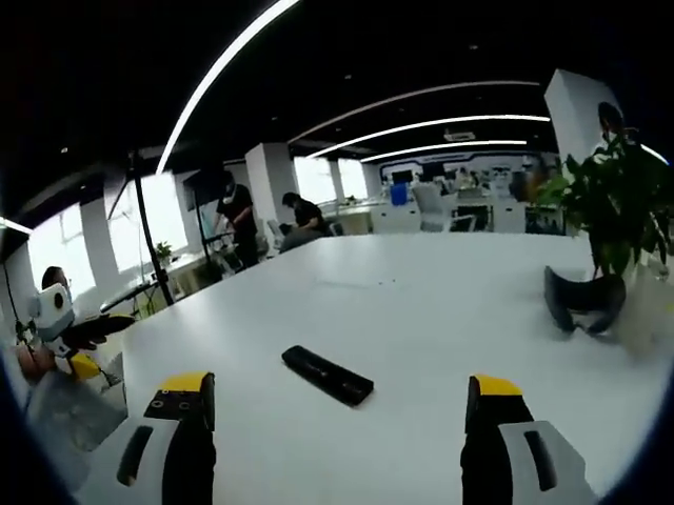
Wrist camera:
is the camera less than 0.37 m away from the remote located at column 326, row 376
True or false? true
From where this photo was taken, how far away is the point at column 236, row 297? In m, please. 0.6
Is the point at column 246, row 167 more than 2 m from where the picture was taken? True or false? true
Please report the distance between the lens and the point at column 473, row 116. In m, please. 3.0
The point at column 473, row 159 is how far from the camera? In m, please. 4.4
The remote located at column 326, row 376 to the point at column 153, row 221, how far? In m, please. 4.3
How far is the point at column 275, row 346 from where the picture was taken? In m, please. 0.4
